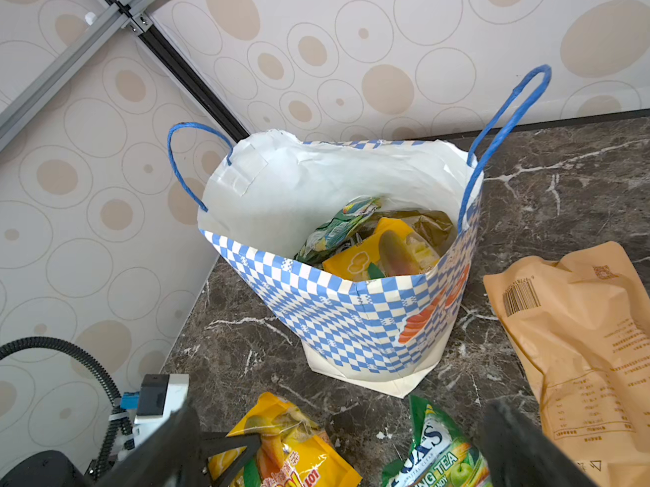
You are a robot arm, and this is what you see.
If this photo were flipped horizontally, which side would the tan pouch at 624,417 be on, left or right?
[A] right
[B] left
Answer: [B] left
Which way should the tan pouch at 624,417 slide to get farther from the centre of the photo, left or right?
[A] left
[B] right
Answer: [B] right
